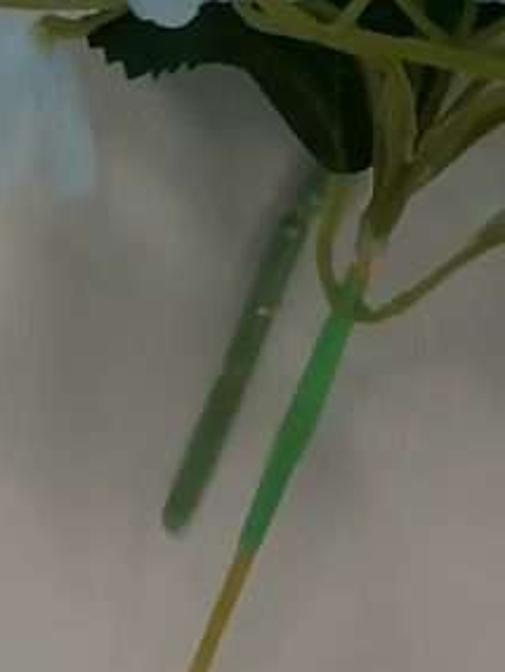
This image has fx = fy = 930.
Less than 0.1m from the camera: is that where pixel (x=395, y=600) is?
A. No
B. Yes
A. No
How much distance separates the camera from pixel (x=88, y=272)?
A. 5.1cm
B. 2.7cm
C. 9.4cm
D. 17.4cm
D. 17.4cm
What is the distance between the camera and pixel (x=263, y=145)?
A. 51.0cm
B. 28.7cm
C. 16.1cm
C. 16.1cm
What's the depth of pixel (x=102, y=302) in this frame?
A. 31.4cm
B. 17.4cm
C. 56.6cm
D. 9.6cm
B. 17.4cm
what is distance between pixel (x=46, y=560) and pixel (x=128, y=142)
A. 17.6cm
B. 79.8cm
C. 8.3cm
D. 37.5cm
C. 8.3cm
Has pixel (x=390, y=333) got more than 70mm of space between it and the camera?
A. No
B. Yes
B. Yes
